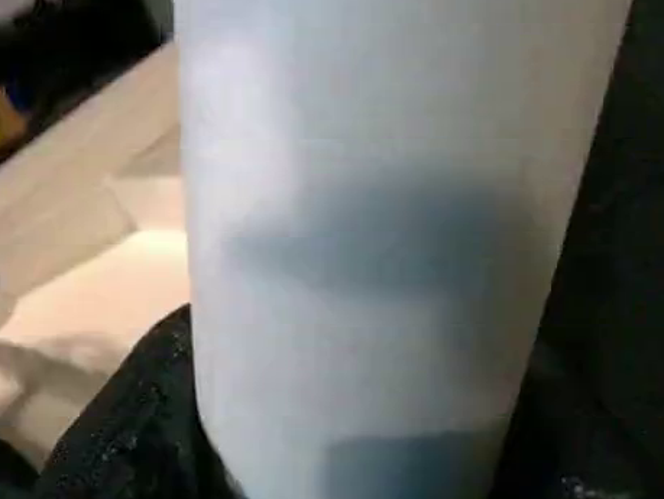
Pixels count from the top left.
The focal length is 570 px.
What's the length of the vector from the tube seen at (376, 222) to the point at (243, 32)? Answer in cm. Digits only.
1.9
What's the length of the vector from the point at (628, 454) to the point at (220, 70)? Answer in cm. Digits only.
5.9
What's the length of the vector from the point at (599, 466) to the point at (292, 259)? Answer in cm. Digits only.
4.1
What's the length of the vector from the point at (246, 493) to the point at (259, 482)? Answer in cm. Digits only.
0.3
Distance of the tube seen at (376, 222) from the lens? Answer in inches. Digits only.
1.9
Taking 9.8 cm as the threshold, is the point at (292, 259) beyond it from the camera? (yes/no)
no
